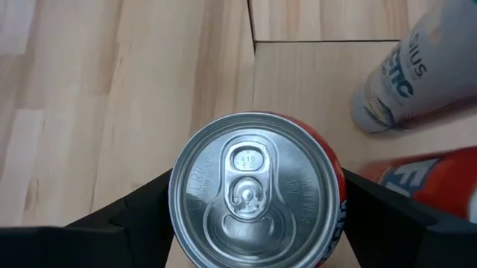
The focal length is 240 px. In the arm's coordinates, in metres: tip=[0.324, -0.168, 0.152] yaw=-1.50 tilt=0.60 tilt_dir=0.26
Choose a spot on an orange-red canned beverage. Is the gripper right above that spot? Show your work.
Orange-red canned beverage: pixel (253, 195)
Where the gripper would land: (260, 176)
Gap right in the image ≈ -0.002 m
Gap up in the image ≈ -0.009 m
Image right, in the arm's axes = (cos(yaw), sin(yaw)) = (cos(-1.50), sin(-1.50)) = (0.071, -0.997)
Image up, in the arm's axes = (-sin(yaw), cos(yaw)) = (0.997, 0.071)
Move = gap right × image right + gap up × image up = -0.002 × (0.071, -0.997) + (-0.009) × (0.997, 0.071) = (-0.009, 0.001) m
Goal = tip + move = (0.324, -0.168) + (-0.009, 0.001) = (0.315, -0.167) m
Distance to move = √((-0.009)² + 0.001²) = 0.009 m
Lined up (within 0.02 m)? 0.009 < 0.02, so yes
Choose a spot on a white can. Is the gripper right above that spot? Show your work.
White can: pixel (399, 82)
Where the gripper would land: (260, 176)
Gap right in the image ≈ 0.076 m
Gap up in the image ≈ 0.050 m
Image right, in the arm's axes = (cos(yaw), sin(yaw)) = (cos(-1.50), sin(-1.50)) = (0.071, -0.997)
Image up, in the arm's axes = (-sin(yaw), cos(yaw)) = (0.997, 0.071)
Move = gap right × image right + gap up × image up = 0.076 × (0.071, -0.997) + 0.050 × (0.997, 0.071) = (0.055, -0.072) m
Goal = tip + move = (0.324, -0.168) + (0.055, -0.072) = (0.379, -0.240) m
Distance to move = √(0.055² + (-0.072)²) = 0.091 m
Lined up (within 0.02 m)? 0.091 ≥ 0.02, so no
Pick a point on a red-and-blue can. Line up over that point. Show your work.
Red-and-blue can: pixel (440, 179)
Where the gripper would land: (260, 176)
Gap right in the image ≈ 0.074 m
Gap up in the image ≈ -0.002 m
Image right, in the arm's axes = (cos(yaw), sin(yaw)) = (cos(-1.50), sin(-1.50)) = (0.071, -0.997)
Image up, in the arm's axes = (-sin(yaw), cos(yaw)) = (0.997, 0.071)
Move = gap right × image right + gap up × image up = 0.074 × (0.071, -0.997) + (-0.002) × (0.997, 0.071) = (0.003, -0.074) m
Goal = tip + move = (0.324, -0.168) + (0.003, -0.074) = (0.327, -0.242) m
Distance to move = √(0.003² + (-0.074)²) = 0.074 m
Lined up before moving (within 0.02 m)? 0.074 ≥ 0.02, so no
